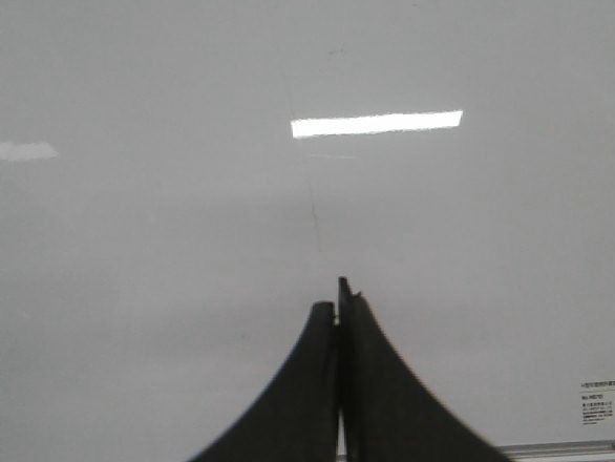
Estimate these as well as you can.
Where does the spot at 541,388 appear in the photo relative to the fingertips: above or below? In the photo, the spot at 541,388 is below the fingertips.
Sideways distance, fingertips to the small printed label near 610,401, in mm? The left/right displacement of the small printed label near 610,401 relative to the tool tip is 170 millimeters right.
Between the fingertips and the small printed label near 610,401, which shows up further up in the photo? The fingertips are further up in the photo.
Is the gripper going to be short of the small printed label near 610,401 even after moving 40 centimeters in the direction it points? No
